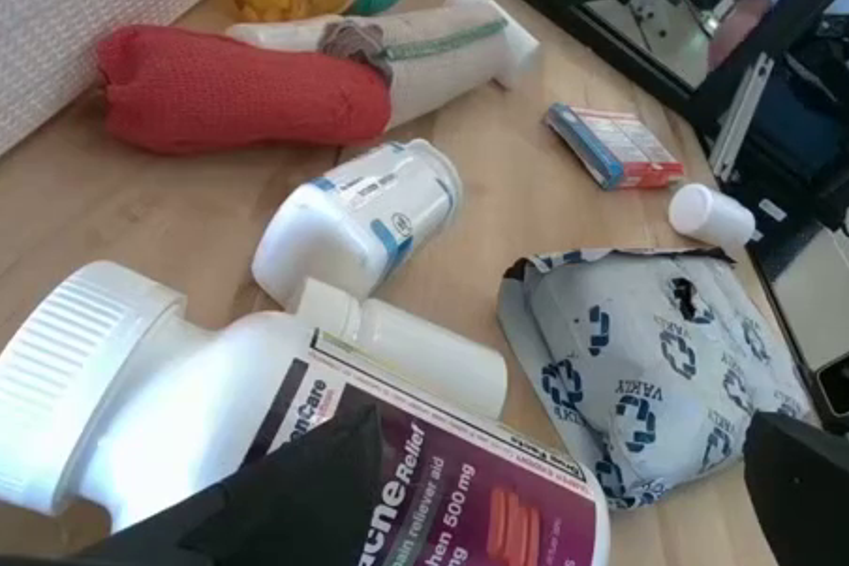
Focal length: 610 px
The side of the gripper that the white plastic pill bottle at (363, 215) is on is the left.
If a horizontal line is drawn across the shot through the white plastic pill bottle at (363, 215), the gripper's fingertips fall below it.
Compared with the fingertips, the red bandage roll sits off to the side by 12.1 centimeters to the left.
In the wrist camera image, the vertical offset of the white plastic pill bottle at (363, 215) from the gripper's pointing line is 2.0 centimeters up.
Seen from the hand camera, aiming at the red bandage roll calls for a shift up.
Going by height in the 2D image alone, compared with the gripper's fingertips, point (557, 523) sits lower.
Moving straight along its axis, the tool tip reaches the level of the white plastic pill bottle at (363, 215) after 11.6 centimeters.
